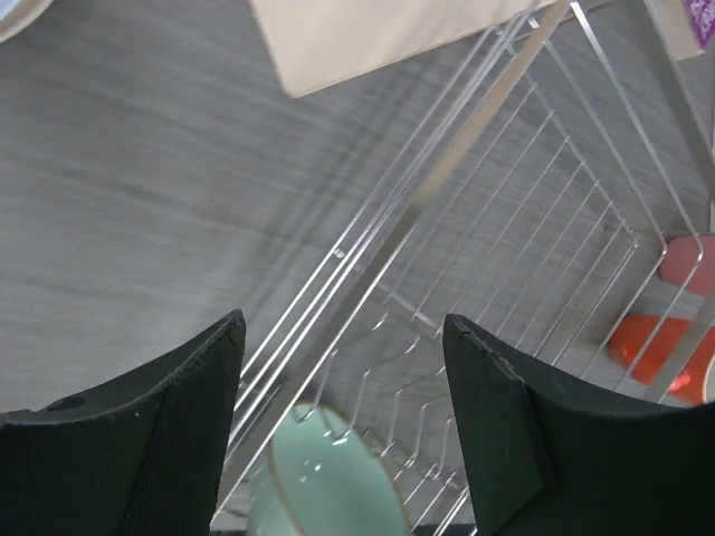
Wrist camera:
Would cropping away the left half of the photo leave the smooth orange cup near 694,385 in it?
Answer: Yes.
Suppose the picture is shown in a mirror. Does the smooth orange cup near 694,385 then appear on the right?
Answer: No.
